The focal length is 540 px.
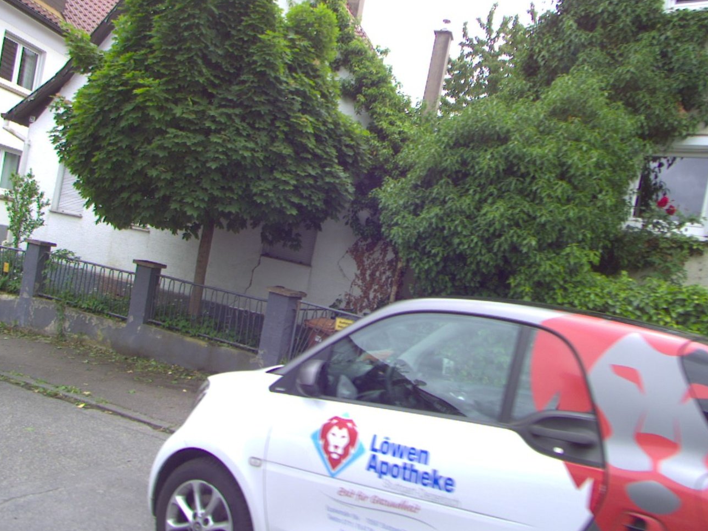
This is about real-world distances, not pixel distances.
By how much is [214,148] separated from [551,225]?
3.73 meters

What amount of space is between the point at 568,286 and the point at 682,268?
1357 millimetres

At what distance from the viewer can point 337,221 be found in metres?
7.82

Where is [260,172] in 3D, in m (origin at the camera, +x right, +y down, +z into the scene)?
(-1.12, -1.07, 6.55)

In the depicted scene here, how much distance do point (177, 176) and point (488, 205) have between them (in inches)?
141

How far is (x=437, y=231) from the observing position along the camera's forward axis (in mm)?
5401

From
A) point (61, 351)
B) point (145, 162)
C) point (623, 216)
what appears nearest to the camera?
point (623, 216)

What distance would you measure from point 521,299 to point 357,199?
3935 mm

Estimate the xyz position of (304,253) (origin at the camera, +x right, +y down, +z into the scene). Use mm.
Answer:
(-847, -201, 9211)

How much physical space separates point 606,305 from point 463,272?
52.1 inches

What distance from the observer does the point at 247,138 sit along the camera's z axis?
631cm

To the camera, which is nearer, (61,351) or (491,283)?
(491,283)

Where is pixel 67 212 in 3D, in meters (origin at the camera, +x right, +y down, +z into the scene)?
(-5.69, -1.02, 10.68)

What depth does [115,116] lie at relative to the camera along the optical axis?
20.6ft

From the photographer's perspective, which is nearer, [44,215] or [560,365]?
[560,365]

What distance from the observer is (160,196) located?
646cm

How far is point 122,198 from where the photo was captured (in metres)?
6.73

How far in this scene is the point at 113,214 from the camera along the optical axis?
284 inches

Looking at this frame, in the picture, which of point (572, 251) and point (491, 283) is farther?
point (491, 283)

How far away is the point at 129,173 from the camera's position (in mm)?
6557

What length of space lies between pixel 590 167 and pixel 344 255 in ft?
15.3

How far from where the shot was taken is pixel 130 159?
6.51 m

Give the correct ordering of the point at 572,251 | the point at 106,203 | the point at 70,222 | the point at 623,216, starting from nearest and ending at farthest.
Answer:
the point at 572,251 < the point at 623,216 < the point at 106,203 < the point at 70,222
